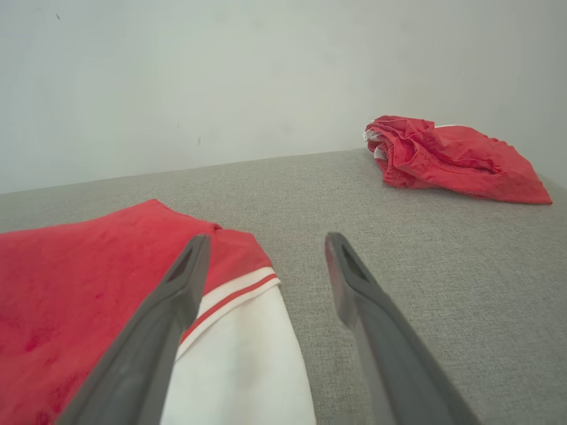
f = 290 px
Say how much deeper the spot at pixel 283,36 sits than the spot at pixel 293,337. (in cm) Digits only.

35.1

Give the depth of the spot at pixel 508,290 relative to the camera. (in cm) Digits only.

19.8

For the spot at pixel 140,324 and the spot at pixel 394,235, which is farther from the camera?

spot at pixel 394,235

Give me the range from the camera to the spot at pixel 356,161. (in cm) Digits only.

40.6

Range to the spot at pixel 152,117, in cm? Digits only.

58.0

